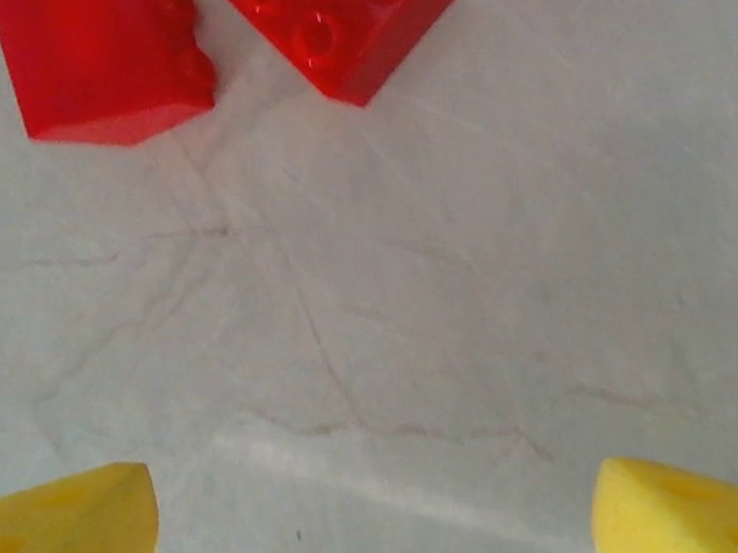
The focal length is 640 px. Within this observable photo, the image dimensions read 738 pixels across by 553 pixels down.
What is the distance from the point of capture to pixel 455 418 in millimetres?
143

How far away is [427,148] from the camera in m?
0.14

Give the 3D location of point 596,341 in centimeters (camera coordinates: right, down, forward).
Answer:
(4.6, 1.3, 13.0)

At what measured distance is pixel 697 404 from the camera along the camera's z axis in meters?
0.12

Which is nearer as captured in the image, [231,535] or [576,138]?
[576,138]

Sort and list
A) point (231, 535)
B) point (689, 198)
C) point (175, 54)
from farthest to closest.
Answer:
1. point (231, 535)
2. point (175, 54)
3. point (689, 198)

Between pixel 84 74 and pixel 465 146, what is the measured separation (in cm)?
8.3

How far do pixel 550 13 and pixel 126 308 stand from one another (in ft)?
0.42

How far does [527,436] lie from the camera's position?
13.8 cm

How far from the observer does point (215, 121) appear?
15.5cm

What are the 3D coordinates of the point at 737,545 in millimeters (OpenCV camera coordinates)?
(38, 28, 67)

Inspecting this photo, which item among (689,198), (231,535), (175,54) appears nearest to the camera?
(689,198)

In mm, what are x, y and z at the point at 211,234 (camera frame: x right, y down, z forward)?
(-39, -10, 160)

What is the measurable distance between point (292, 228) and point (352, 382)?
0.04 meters

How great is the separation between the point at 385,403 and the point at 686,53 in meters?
0.10

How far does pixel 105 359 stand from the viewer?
0.18 m

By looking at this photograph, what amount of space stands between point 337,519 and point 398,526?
0.051 feet

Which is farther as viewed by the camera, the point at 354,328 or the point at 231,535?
the point at 231,535

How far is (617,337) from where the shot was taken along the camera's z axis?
0.421 ft

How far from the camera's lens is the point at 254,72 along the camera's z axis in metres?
0.15

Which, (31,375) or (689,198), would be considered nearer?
(689,198)

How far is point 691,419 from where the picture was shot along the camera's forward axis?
0.12 meters

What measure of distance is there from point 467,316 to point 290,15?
0.07 metres
